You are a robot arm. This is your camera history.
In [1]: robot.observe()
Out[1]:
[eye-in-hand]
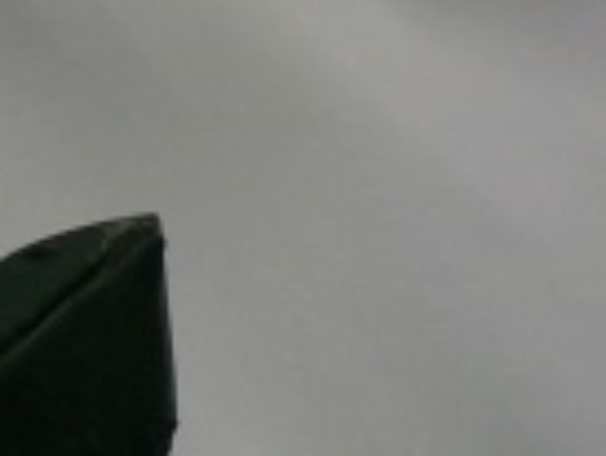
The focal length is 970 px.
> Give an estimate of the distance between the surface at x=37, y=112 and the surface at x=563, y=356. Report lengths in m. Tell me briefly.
Roughly 0.167 m in a straight line.
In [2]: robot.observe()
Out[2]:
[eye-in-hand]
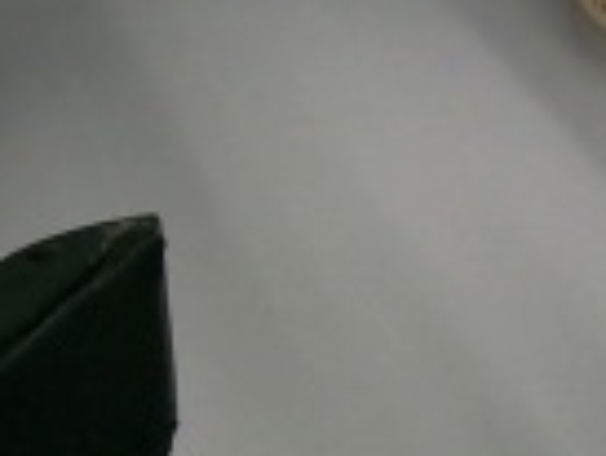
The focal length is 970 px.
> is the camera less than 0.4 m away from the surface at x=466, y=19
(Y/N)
Y.
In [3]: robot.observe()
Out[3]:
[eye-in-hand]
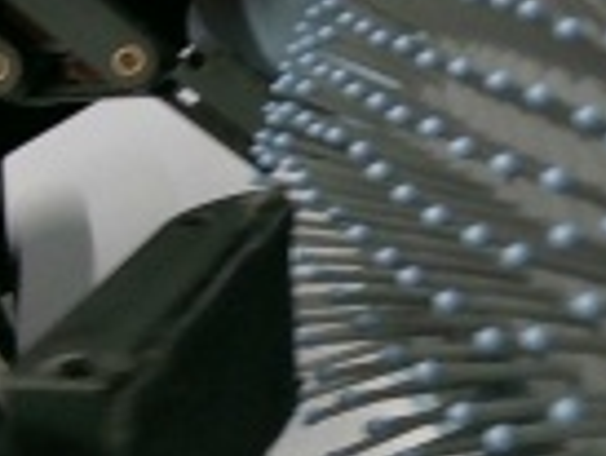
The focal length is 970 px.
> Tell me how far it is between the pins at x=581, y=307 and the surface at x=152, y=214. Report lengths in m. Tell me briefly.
approx 0.419 m
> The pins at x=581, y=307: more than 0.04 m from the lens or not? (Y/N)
Y.
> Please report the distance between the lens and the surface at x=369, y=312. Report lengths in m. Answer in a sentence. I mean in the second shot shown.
The surface at x=369, y=312 sits about 0.285 m away.
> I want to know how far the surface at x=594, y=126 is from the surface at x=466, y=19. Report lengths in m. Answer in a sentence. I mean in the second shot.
They're about 0.072 m apart.
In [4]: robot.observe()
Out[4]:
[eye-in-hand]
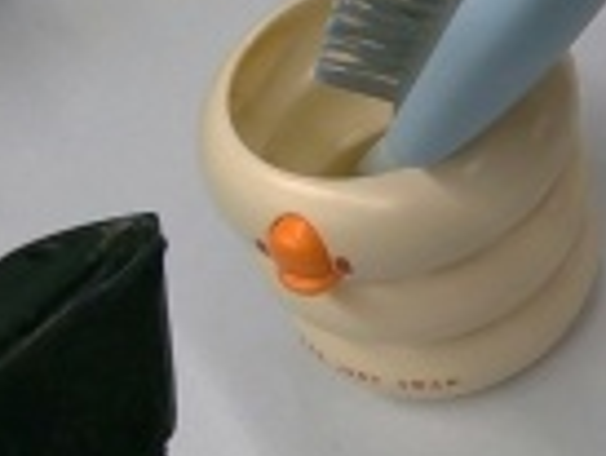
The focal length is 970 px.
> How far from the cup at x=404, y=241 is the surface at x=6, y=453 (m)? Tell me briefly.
Close to 0.167 m.
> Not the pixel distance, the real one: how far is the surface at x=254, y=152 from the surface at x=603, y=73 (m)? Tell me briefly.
approx 0.163 m
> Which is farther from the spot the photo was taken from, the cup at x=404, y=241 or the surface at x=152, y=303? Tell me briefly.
The cup at x=404, y=241.
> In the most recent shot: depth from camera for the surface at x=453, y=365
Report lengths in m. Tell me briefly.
About 0.277 m from the camera.
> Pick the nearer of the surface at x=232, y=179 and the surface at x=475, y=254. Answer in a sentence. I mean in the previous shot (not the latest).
The surface at x=475, y=254 is the nearer one.
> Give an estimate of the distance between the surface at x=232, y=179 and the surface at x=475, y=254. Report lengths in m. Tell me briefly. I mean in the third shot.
About 0.385 m apart.
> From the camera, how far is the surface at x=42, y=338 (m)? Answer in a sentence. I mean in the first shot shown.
That's 0.076 m.
